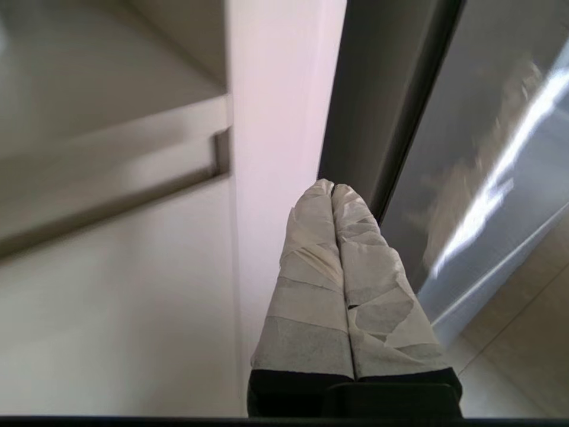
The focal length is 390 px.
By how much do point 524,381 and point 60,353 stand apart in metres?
1.401

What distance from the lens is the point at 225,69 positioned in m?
0.157

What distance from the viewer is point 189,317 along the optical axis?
0.862 feet

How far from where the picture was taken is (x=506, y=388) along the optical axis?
117.9 cm

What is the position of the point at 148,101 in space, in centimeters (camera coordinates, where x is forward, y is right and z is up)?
(15.0, -5.2, 4.3)

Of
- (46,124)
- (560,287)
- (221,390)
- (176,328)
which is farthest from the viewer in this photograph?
(560,287)

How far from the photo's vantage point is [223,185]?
199mm

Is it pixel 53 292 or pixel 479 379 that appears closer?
pixel 53 292

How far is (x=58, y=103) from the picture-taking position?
0.467ft

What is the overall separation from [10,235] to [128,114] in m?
0.063

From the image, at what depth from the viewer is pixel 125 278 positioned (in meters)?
0.203

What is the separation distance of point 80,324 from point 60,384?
4.8 centimetres

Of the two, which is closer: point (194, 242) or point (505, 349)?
point (194, 242)

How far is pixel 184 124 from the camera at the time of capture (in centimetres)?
15.9

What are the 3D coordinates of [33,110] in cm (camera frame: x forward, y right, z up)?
(14.0, -8.9, 3.7)

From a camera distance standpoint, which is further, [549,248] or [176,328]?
[549,248]

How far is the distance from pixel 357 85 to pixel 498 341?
4.464 ft

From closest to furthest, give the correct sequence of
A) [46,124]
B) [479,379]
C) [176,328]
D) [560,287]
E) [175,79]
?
1. [46,124]
2. [175,79]
3. [176,328]
4. [479,379]
5. [560,287]

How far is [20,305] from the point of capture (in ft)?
0.565

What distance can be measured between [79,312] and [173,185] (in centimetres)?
8.3

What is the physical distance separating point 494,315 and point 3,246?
4.962 ft

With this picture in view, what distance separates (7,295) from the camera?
165mm

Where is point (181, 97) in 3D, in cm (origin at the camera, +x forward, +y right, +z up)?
(15.4, -4.0, 4.6)
